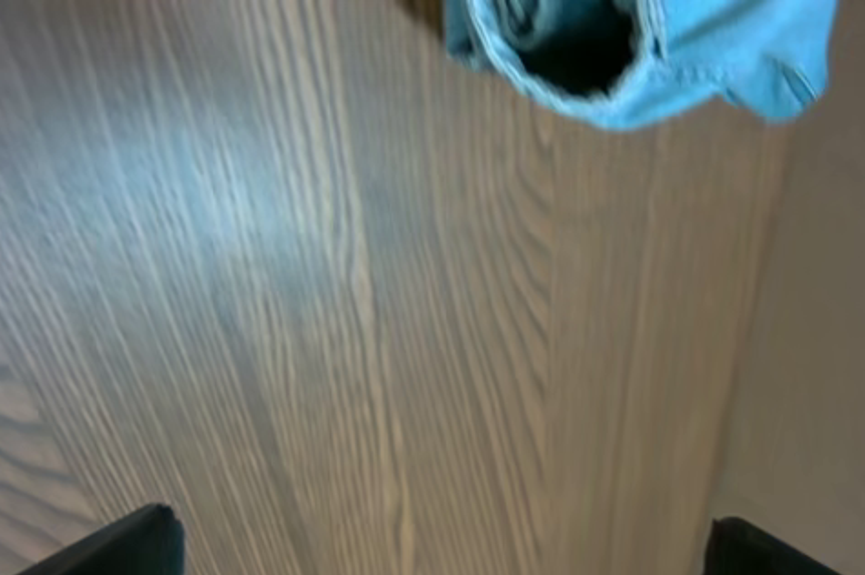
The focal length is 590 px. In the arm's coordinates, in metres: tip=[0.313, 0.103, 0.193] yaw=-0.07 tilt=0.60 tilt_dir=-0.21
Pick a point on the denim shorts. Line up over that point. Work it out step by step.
Denim shorts: pixel (731, 39)
Going straight down, the gripper lands at: (169, 200)
Error right in the image ≈ 0.268 m
Error up in the image ≈ 0.054 m
Image right, in the arm's axes = (cos(yaw), sin(yaw)) = (cos(-0.07), sin(-0.07)) = (0.998, -0.070)
Image up, in the arm's axes = (-sin(yaw), cos(yaw)) = (0.070, 0.998)
Move = error right · image right + error up · image up = 0.268 · (0.998, -0.070) + 0.054 · (0.070, 0.998) = (0.271, 0.035) m
Target = tip + move = (0.313, 0.103) + (0.271, 0.035) = (0.584, 0.138) m
Length of the move = √(0.271² + 0.035²) = 0.273 m
Lined up to begin with (within 0.02 m)? 0.273 ≥ 0.02, so no
